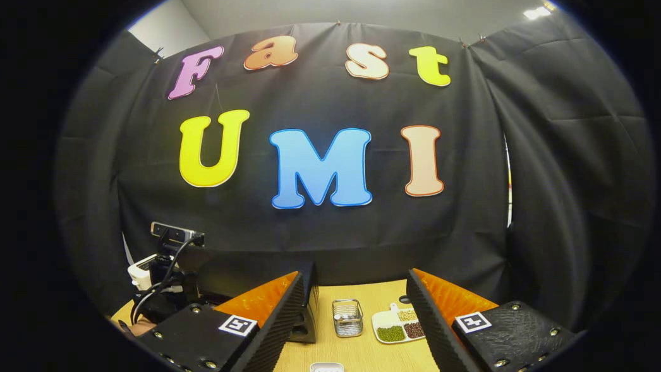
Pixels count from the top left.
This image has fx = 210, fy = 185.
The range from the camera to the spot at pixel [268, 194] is 66.1 cm.
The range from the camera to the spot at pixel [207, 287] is 36.0 cm.
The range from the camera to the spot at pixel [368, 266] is 66.8 cm.
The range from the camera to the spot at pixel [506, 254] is 54.5 cm.
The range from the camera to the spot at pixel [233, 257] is 55.6 cm.
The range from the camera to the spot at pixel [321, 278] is 66.3 cm.
